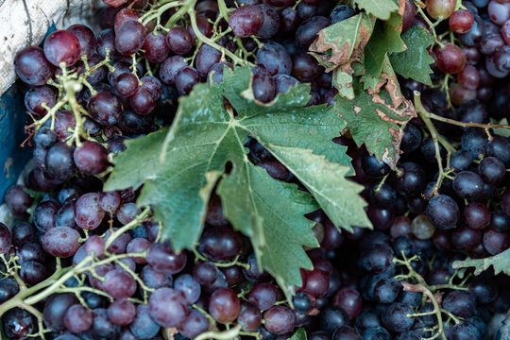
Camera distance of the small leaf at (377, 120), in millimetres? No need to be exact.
about 370 millimetres
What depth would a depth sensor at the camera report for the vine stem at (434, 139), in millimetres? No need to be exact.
about 382 millimetres
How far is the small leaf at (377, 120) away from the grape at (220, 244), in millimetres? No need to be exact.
about 109 millimetres
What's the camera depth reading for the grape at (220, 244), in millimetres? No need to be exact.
about 323 millimetres
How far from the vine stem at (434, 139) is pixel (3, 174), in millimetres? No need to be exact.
about 230 millimetres
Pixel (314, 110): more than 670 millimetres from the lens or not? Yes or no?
no
